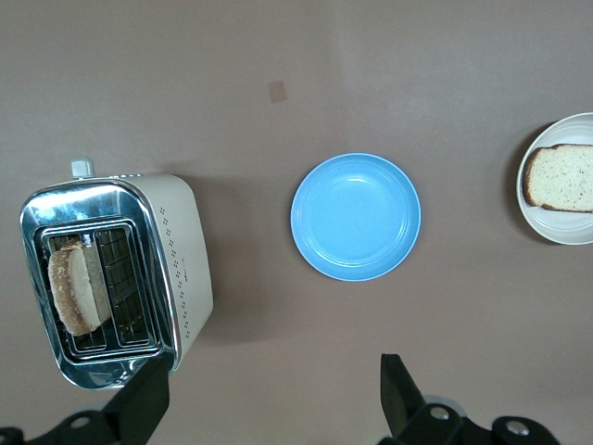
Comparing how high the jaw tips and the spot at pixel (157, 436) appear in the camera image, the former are higher.
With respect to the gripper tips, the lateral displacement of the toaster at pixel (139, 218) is 165 mm left.
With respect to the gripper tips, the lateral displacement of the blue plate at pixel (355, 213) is 97 mm right.
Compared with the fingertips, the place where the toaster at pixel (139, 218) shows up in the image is higher.
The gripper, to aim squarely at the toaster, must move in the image up.
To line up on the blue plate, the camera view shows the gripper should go up.
